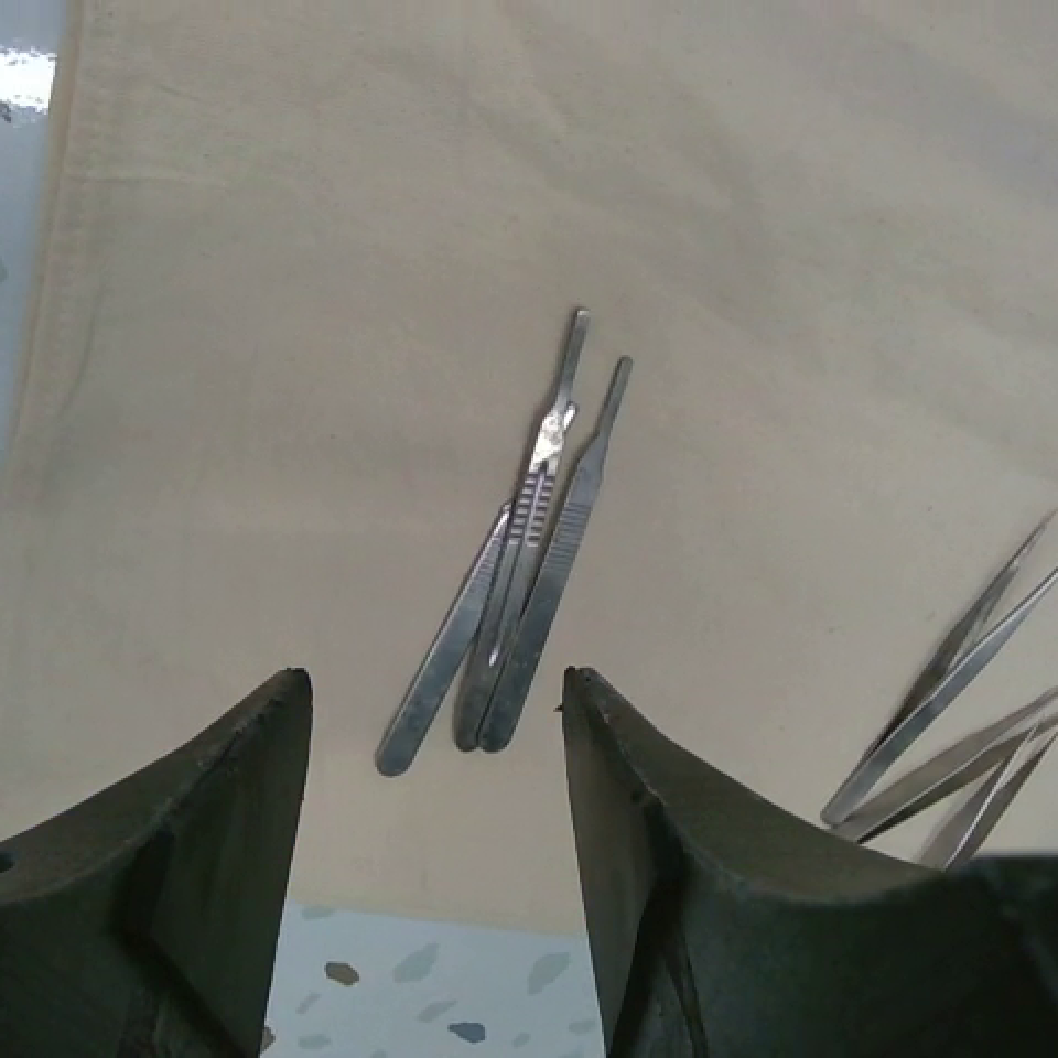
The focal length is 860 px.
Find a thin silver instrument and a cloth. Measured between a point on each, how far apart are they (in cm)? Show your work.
Thin silver instrument: pixel (519, 671), depth ~ 26.1 cm
Cloth: pixel (871, 232), depth ~ 23.0 cm
Difference in the image plane ~ 15.5 cm
Depth difference = 26.1 - 23.0 = 3.1 cm
Straight-line distance = sqrt(difference in the image plane**2 + depth difference**2) = sqrt(15.5**2 + 3.1**2) = 15.8 cm
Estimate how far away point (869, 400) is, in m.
0.251
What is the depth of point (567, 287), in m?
0.223
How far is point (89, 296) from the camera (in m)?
0.205
